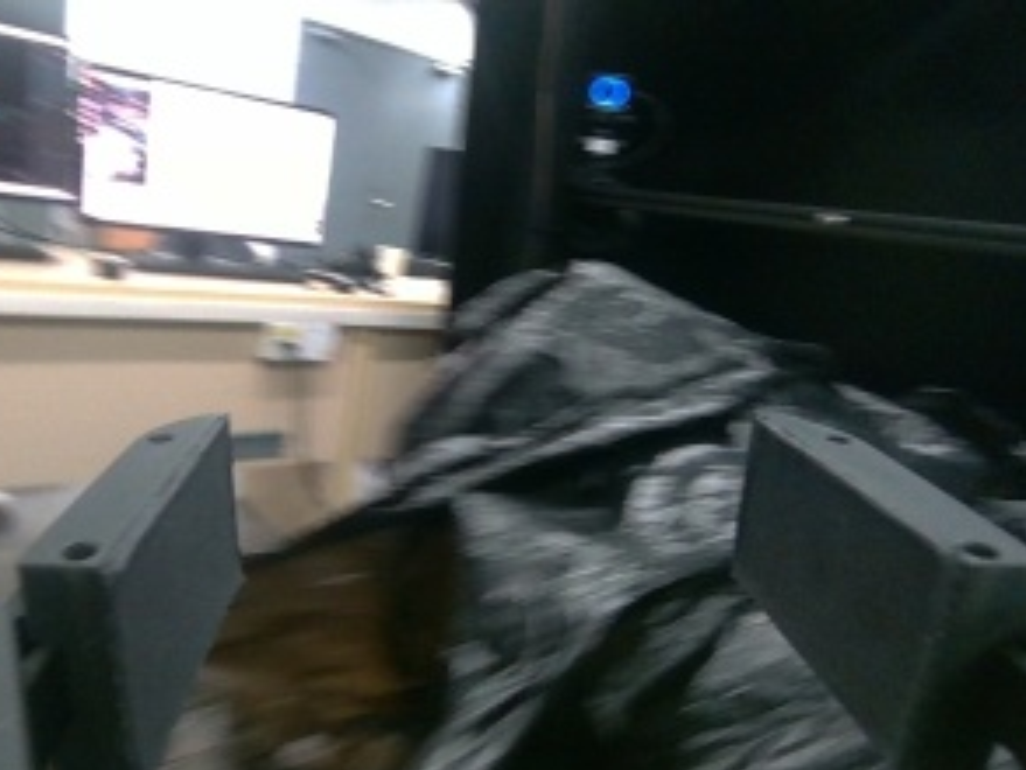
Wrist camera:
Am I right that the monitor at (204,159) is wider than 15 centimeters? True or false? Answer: true
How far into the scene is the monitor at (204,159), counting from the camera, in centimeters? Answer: 188.3 centimeters
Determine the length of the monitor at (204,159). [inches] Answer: 25.1 inches
